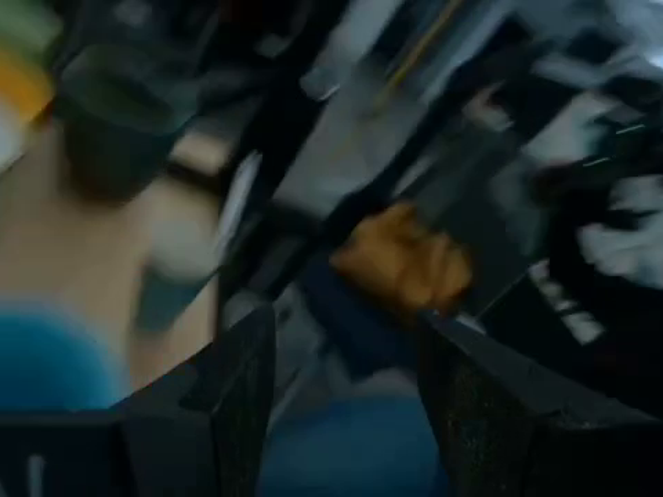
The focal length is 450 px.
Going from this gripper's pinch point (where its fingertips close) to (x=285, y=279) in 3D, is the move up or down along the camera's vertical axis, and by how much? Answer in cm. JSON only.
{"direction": "down", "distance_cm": 4.4}

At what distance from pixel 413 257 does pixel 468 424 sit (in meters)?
1.32

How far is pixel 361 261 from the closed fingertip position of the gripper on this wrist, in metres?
1.25

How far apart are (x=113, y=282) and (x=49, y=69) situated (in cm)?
18.7

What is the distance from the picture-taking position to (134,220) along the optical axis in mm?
426

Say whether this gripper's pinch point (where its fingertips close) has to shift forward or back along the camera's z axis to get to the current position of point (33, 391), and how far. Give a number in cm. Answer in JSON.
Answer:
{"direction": "forward", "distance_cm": 8.1}

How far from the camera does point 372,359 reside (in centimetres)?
122.2

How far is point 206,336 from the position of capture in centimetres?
57.2

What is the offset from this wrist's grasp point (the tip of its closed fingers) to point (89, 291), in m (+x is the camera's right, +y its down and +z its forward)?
(-0.195, 0.014, 0.230)

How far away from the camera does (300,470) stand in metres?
0.64

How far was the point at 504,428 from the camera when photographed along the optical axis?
6.8 centimetres

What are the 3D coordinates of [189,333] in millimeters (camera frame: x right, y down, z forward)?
(-181, 108, 559)

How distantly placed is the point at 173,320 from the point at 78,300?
0.19 meters

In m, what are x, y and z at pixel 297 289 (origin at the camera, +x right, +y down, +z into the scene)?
(-0.105, 0.124, 1.353)

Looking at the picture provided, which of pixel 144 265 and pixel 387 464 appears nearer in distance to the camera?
pixel 144 265

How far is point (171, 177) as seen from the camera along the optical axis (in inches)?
30.47

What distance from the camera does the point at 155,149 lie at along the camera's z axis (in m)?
0.37

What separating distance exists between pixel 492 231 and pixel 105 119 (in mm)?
1262

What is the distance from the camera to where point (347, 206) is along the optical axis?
0.88 metres

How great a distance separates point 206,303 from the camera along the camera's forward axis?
61.4 cm

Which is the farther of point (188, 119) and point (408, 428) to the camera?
point (408, 428)

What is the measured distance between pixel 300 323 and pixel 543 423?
5.949 feet

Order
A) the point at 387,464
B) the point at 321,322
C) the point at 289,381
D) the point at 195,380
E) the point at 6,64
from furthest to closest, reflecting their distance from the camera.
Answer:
1. the point at 289,381
2. the point at 321,322
3. the point at 387,464
4. the point at 6,64
5. the point at 195,380

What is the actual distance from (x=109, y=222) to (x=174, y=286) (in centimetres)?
9.3

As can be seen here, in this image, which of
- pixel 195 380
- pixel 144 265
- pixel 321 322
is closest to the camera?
pixel 195 380

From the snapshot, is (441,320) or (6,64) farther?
(6,64)

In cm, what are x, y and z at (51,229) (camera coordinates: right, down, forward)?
(-23.3, -1.6, 35.9)
